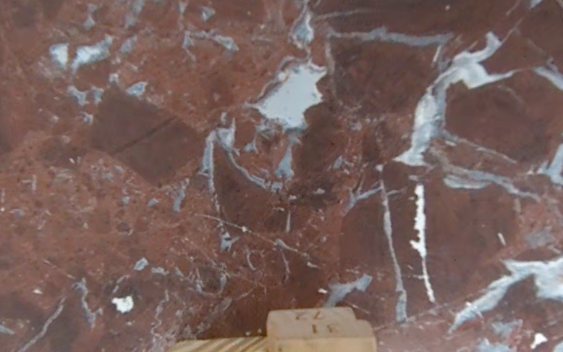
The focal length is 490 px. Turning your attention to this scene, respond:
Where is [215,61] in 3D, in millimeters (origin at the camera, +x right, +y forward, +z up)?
(-20, 148, 32)

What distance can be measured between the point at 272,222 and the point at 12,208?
0.265ft

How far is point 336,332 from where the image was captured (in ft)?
0.40

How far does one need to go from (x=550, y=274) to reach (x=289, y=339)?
0.08 m

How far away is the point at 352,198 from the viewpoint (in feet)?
0.48

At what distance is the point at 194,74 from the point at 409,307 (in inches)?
3.62

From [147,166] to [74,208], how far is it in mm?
26

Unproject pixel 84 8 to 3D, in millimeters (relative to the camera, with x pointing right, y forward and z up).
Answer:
(-60, 149, 47)

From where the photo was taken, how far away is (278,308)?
0.483 ft

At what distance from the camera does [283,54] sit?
0.484 feet

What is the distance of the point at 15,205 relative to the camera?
0.15 meters

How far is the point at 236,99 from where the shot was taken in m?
0.15

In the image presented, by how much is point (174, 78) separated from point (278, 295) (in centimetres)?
6.9

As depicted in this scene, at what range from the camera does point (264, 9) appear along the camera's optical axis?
0.15 m

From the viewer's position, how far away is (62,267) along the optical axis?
5.88 inches

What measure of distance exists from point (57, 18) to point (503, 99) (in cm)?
13.4

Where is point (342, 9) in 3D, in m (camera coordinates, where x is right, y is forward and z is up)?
(0.018, 0.147, 0.045)

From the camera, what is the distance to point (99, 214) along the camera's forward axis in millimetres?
149
